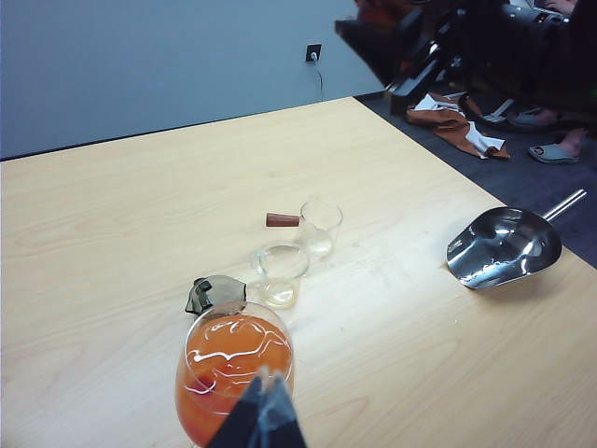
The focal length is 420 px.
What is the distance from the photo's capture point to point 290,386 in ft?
0.899

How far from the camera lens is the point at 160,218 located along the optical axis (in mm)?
608

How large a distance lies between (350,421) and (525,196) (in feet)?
7.585

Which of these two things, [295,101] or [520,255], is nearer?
[520,255]

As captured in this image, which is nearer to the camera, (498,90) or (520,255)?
(498,90)

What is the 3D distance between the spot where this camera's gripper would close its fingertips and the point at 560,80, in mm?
272

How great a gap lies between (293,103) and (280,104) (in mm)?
100

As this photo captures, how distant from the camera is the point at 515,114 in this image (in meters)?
3.058

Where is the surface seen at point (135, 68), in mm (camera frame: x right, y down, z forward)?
(-739, -677, 1842)

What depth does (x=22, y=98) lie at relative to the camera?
1645mm

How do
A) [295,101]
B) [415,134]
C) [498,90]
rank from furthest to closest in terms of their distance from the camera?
[415,134], [295,101], [498,90]

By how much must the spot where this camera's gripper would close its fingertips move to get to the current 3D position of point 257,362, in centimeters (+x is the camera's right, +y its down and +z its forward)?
(-2.1, 4.8, 17.1)

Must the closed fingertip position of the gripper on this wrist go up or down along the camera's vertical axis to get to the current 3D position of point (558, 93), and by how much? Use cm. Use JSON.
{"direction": "up", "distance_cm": 12.1}

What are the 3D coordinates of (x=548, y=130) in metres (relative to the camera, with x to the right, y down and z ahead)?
(1.682, -0.661, 2.965)

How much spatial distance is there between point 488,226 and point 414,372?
0.922ft

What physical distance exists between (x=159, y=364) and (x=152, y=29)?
1713 mm

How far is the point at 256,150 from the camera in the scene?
2.553 ft

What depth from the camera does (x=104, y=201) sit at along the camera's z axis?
2.024ft

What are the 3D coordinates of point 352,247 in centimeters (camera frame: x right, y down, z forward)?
(6.8, 3.4, 62.5)

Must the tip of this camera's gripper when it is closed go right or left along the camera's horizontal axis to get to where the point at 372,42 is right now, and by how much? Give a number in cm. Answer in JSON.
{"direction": "right", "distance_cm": 5.8}

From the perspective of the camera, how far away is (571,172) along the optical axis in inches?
105.34

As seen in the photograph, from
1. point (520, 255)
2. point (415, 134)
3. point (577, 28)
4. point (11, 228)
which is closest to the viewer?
point (577, 28)

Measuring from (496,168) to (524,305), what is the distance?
220.2cm

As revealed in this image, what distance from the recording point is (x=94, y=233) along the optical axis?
569mm

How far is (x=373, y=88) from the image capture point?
114.70 inches

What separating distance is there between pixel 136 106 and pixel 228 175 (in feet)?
4.838
